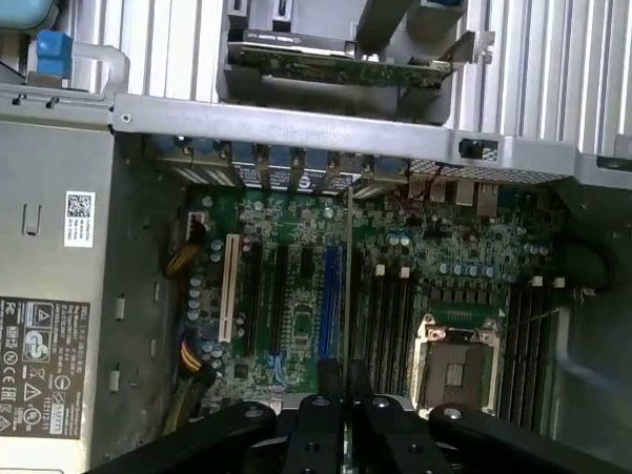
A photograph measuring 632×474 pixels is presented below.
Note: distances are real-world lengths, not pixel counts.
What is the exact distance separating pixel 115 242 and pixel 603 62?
0.46 m

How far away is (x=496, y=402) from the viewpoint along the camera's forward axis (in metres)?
0.36

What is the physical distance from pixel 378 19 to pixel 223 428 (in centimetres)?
32.5

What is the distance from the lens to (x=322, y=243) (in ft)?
1.14

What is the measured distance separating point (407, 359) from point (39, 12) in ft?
1.32

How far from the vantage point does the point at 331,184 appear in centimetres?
28.8

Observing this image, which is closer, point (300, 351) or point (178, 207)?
point (178, 207)

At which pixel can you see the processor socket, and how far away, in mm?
(452, 368), 356 mm

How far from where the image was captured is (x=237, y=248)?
12.84 inches

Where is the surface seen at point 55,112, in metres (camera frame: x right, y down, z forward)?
(-0.118, -0.056, 0.185)

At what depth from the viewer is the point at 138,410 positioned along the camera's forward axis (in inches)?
10.16

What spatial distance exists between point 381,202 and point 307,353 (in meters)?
0.14

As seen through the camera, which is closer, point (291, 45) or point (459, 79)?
point (291, 45)

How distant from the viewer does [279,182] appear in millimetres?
296

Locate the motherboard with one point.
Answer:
[288, 304]

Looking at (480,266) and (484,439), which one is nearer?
(484,439)

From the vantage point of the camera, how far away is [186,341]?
0.31 meters

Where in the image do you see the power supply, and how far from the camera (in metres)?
[36, 335], 0.185 metres

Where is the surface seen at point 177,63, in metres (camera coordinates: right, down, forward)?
(-0.121, -0.151, 0.359)

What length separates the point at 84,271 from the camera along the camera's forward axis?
18.8cm

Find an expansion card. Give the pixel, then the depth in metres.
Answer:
(342, 58), 0.289 metres

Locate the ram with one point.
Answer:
(350, 274)
